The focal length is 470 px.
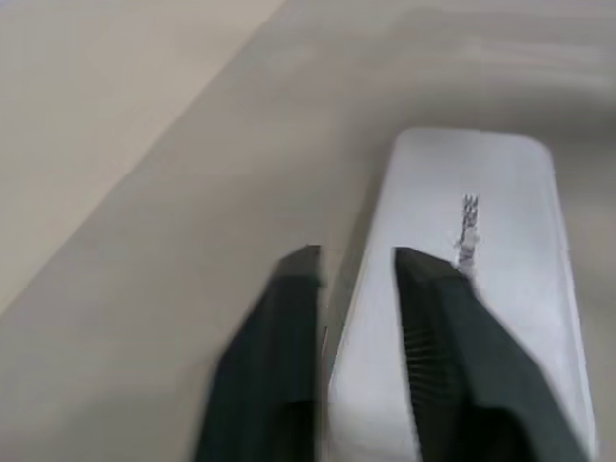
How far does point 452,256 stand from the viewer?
178mm

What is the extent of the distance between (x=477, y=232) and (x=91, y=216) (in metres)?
0.212

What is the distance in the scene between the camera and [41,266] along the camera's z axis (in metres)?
0.250

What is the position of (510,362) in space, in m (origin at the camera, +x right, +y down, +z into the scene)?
(0.028, 0.018, 0.063)

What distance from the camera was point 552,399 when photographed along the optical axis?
0.061 metres

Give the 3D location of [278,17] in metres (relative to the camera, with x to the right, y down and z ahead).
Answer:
(-0.030, -0.216, 0.475)

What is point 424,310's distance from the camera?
2.89 inches

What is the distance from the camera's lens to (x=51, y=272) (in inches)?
9.67

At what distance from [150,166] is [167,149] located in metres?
0.019

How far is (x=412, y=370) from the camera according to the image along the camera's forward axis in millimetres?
81

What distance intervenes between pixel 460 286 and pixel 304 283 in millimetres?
25

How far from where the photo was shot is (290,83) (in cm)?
36.8

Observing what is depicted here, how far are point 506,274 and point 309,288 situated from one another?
0.123 metres

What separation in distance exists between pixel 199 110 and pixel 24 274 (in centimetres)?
16.6

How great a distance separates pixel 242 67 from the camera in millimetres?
397

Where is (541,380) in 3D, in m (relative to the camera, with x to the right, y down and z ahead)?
(0.032, 0.020, 0.062)

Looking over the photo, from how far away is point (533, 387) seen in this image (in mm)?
62
